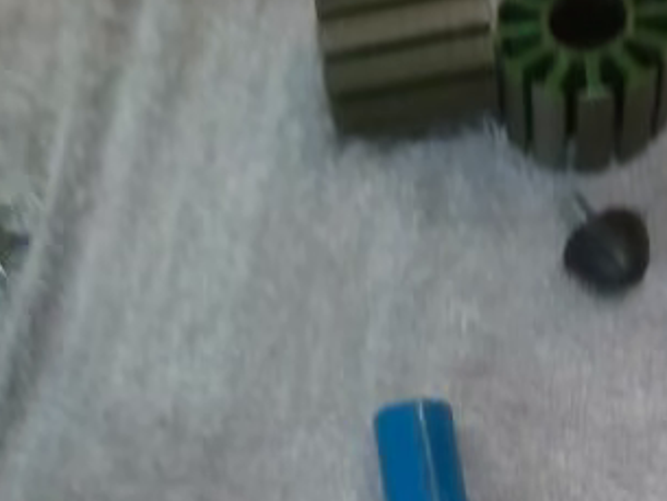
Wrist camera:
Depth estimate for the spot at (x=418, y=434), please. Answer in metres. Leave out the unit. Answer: 0.299
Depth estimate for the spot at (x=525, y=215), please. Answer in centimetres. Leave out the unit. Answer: 33.2
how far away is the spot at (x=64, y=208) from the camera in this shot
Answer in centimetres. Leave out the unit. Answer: 35.2
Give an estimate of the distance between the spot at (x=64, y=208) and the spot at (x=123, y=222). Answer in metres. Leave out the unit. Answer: 0.017
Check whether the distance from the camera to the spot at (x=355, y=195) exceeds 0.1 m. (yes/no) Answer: yes
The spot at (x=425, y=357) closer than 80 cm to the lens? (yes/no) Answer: yes
